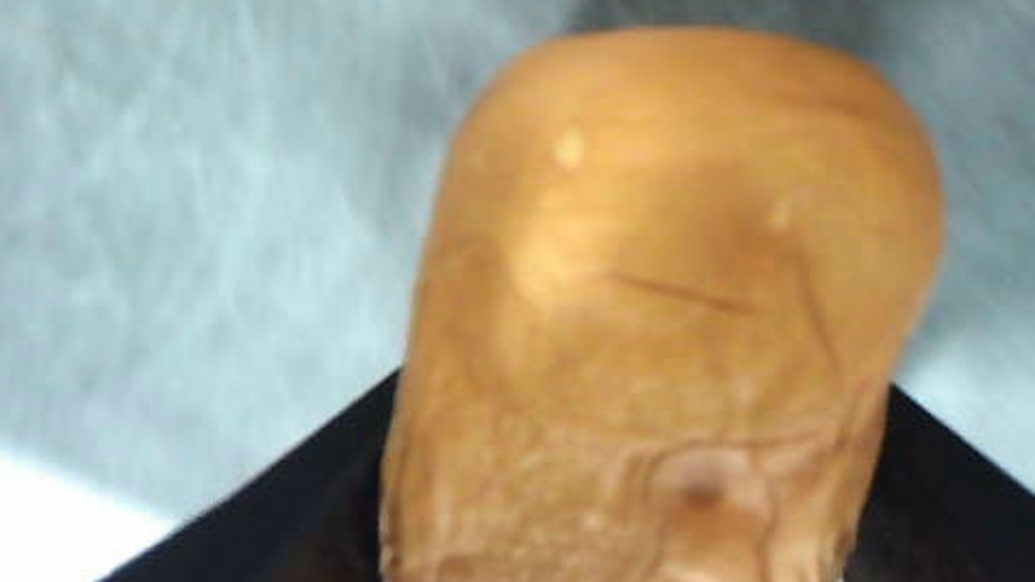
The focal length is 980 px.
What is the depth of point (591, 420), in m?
0.078
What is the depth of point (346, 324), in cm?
14.0
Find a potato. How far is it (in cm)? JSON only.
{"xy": [678, 283], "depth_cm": 7.7}
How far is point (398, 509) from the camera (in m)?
0.086
